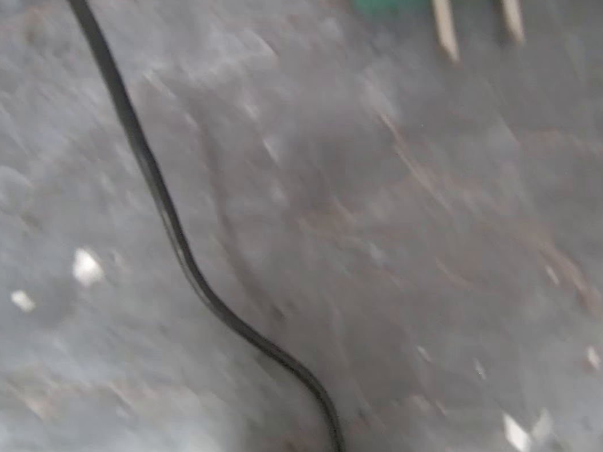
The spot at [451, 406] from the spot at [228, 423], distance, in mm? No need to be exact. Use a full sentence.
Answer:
The spot at [451, 406] and the spot at [228, 423] are 55 mm apart.
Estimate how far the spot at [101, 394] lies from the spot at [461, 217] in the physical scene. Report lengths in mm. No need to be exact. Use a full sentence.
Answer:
The spot at [101, 394] lies at a distance from the spot at [461, 217] of about 94 mm.
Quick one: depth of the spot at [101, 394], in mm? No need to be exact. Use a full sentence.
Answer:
The camera is separated from the spot at [101, 394] by 95 mm.
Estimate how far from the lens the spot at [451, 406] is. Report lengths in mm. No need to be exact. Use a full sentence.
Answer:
The distance from the camera to the spot at [451, 406] is 89 mm.
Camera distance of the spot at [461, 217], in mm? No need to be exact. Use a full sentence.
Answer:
The picture puts the spot at [461, 217] at a depth of 88 mm.
